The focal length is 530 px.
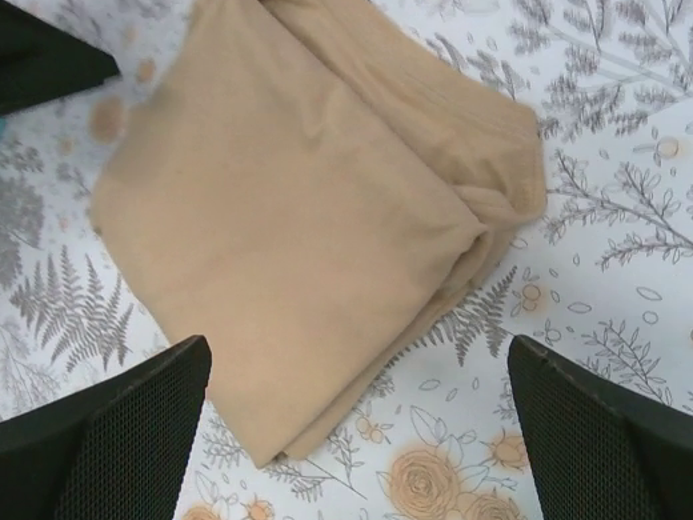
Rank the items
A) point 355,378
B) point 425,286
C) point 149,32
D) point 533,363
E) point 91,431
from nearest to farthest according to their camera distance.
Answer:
point 91,431 < point 533,363 < point 425,286 < point 355,378 < point 149,32

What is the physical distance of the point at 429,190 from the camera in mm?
248

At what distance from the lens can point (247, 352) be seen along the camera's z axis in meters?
0.308

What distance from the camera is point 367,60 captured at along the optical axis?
0.317m

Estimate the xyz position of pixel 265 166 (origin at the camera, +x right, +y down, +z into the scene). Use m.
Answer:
(-0.049, -0.057, 0.321)

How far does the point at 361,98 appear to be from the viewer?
0.311 meters

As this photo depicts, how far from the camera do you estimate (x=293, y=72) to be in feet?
1.042

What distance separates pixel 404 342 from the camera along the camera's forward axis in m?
0.283

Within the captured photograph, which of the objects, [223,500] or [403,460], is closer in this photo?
[403,460]

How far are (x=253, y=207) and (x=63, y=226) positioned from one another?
222 mm

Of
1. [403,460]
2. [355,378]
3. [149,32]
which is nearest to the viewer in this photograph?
[355,378]

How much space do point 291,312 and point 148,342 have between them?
0.506ft

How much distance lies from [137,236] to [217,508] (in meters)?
0.194

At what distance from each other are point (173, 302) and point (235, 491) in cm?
13.4

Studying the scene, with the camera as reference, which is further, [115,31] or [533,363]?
[115,31]

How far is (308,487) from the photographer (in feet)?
1.059

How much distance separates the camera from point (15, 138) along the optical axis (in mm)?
489

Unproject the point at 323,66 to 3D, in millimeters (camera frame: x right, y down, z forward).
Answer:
(-13, -113, 309)

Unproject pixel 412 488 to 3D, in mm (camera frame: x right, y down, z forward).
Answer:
(38, 130, 291)

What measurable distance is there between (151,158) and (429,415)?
9.69 inches

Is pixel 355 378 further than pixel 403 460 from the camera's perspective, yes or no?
No

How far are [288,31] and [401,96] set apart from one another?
81mm

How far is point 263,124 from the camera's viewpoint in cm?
32.4
